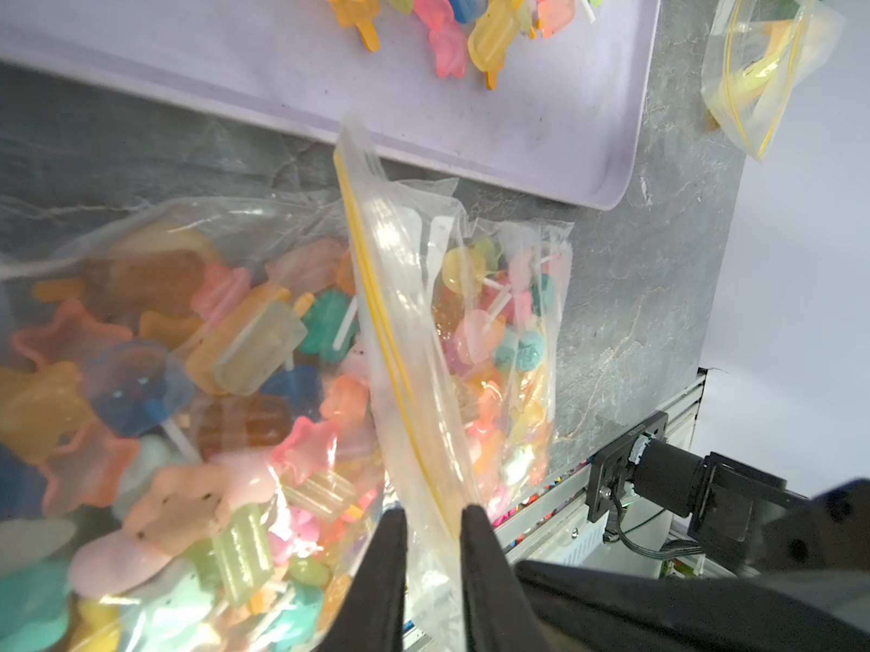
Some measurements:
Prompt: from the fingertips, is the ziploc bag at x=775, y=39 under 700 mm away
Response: yep

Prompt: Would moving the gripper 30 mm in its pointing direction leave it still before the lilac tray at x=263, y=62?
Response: yep

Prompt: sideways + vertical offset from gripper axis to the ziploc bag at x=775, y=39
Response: right by 291 mm, then up by 147 mm

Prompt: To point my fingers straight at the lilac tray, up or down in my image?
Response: up

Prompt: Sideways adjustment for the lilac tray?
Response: left by 46 mm

